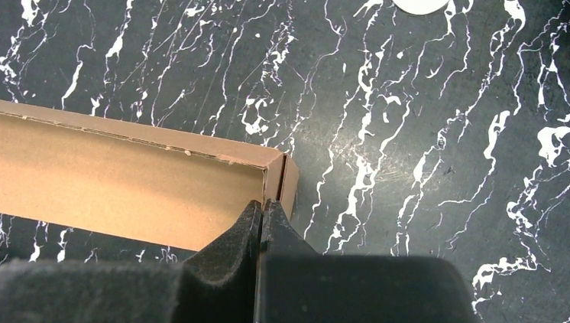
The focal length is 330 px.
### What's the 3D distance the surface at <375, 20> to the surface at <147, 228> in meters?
It comes to 0.310 meters.

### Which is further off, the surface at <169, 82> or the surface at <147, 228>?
Looks like the surface at <169, 82>.

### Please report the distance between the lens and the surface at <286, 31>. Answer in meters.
Roughly 0.367 meters.

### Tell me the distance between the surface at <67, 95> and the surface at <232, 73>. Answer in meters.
~0.203 meters

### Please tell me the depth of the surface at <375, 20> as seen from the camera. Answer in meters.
I'd say 0.357 meters.

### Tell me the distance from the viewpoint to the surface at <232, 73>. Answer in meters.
0.371 meters.

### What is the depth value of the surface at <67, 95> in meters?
Its depth is about 0.391 meters.

